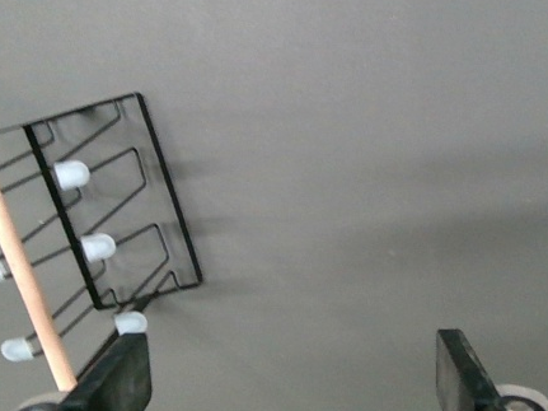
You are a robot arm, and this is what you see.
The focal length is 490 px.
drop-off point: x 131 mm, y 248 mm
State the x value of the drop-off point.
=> The x value of the drop-off point is 131 mm.
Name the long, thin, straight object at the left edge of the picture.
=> A light wooden rod
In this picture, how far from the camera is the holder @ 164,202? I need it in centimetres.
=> 56.4 cm
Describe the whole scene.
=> A black wire rack with white rounded pieces on it sits at the left on a plain grey surface, with a light wooden rod beside it. Dark gripper fingers reach in from the bottom edge, and the rest of the surface is mostly empty apart from soft shadows.
